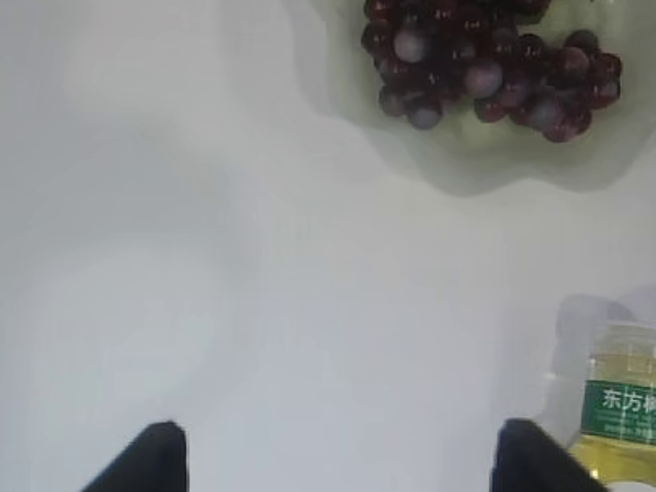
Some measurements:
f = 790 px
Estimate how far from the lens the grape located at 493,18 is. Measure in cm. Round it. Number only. 41
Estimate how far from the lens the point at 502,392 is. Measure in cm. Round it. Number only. 43
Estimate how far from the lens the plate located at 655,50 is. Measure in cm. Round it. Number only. 46
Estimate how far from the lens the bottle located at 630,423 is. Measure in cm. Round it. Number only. 38
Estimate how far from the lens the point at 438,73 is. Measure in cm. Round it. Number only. 41
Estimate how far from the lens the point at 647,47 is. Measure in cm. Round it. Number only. 46
